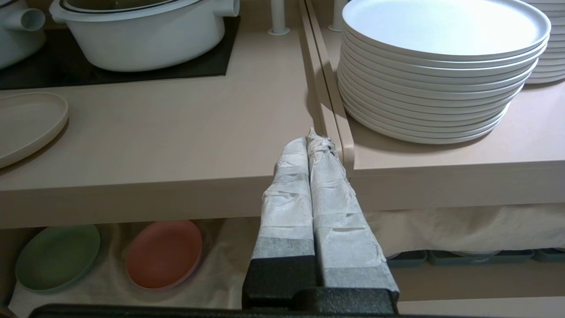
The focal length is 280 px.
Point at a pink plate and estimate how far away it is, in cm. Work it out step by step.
Position in the image: (163, 254)
Opposite edges: (126, 256), (201, 253)
Apparent size = √((201 − 126)² + (256 − 253)²) = 75 px
Actual size ≈ 19.4 cm
Depth = focal length × actual size / apparent size = 280 × 19.4 / 75 = 72.4 cm
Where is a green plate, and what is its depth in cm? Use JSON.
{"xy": [57, 259], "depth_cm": 73.2}
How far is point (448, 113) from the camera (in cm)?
32.3
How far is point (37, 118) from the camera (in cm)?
46.2
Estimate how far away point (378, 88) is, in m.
0.34
